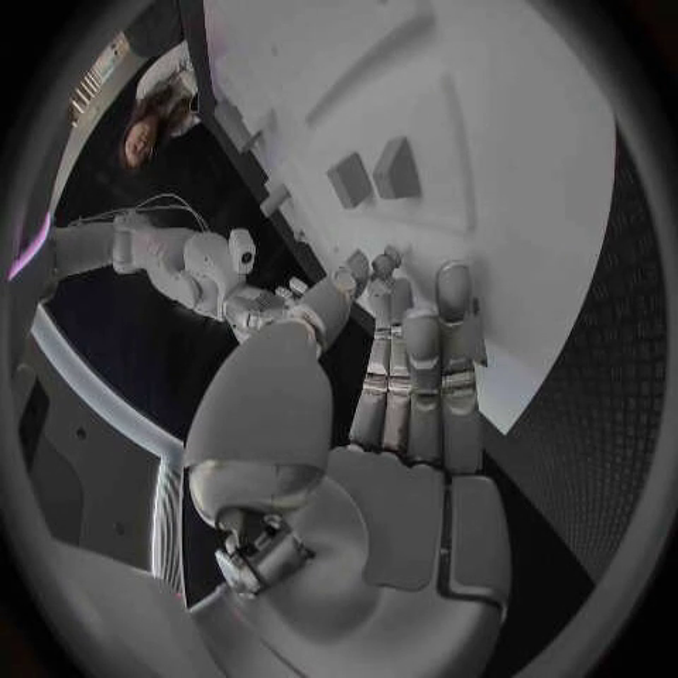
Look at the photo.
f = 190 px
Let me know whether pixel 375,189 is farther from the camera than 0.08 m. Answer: Yes.
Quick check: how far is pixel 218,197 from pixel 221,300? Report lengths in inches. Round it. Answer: 20 in.
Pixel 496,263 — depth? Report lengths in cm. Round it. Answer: 7 cm.
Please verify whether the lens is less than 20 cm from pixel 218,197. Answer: No.
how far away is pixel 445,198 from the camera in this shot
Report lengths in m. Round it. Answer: 0.07 m.
